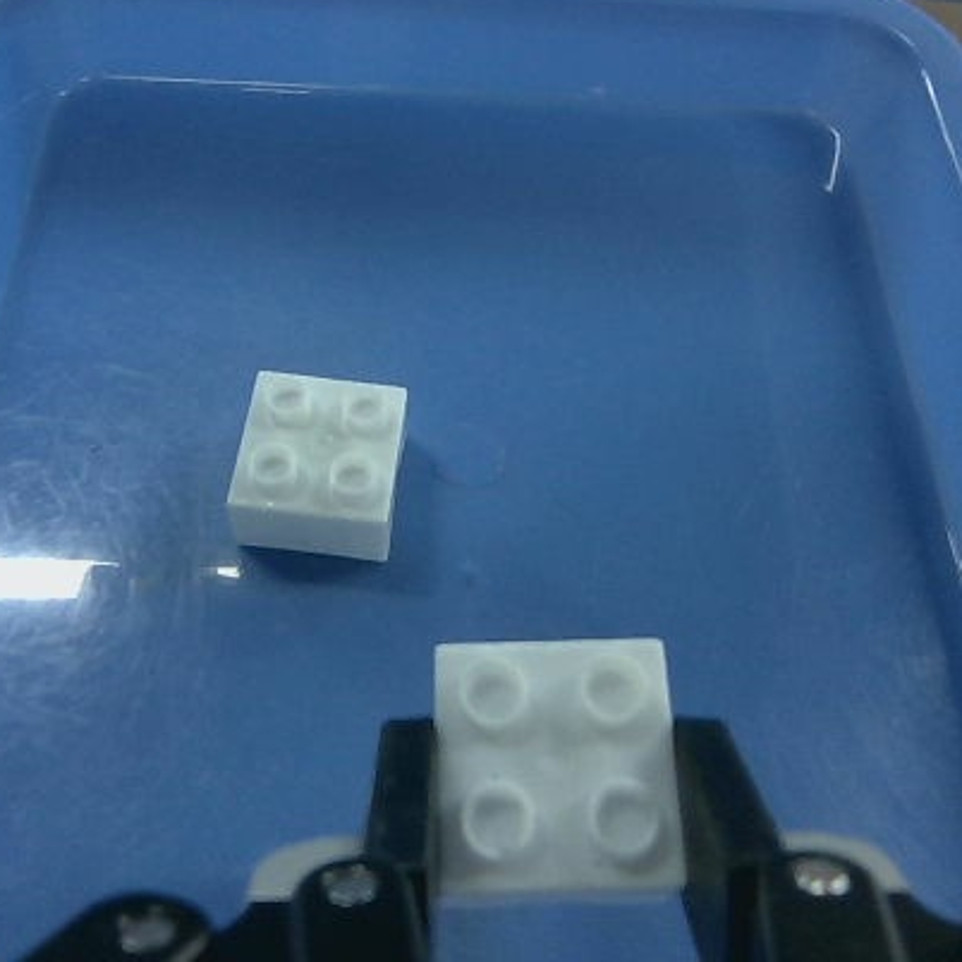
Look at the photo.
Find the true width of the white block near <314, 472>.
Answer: about 3.2 cm
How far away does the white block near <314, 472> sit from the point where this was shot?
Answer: about 22.4 cm
